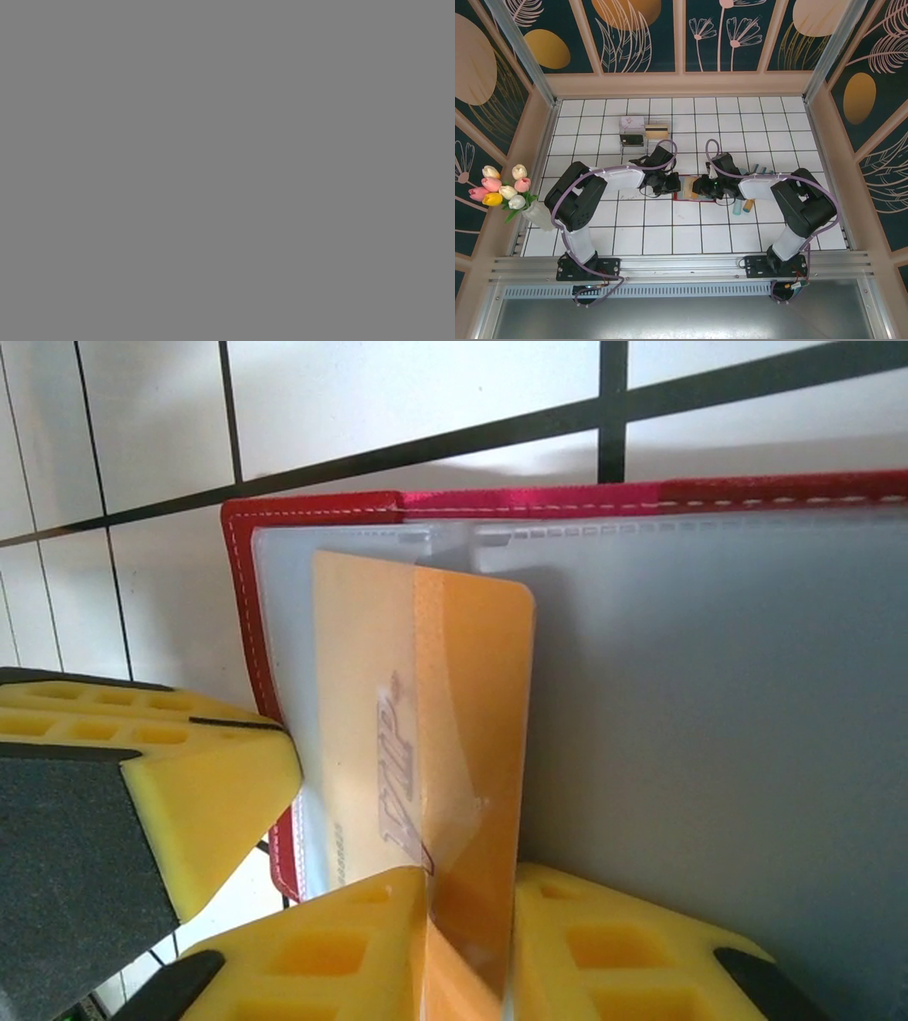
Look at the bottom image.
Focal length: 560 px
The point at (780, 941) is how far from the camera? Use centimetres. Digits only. 6.5
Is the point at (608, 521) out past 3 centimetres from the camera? Yes.
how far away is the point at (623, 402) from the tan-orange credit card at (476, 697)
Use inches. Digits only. 1.7
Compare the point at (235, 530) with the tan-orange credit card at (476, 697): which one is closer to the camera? tan-orange credit card at (476, 697)
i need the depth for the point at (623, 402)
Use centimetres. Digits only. 7.2
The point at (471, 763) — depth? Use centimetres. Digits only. 8.4
